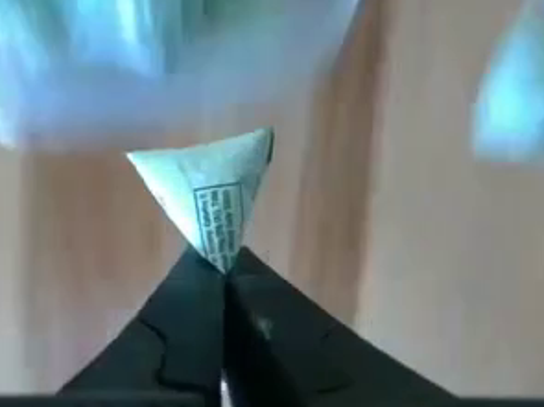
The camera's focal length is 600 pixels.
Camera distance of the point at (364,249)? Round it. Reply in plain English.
The distance between the camera and the point at (364,249) comes out to 15 cm.

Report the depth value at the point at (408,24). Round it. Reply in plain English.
The point at (408,24) is at a depth of 14 cm.

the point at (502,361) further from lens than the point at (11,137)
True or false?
True

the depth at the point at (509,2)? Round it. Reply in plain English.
The point at (509,2) is at a depth of 15 cm.

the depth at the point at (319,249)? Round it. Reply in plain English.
In this image, the depth of the point at (319,249) is roughly 15 cm.

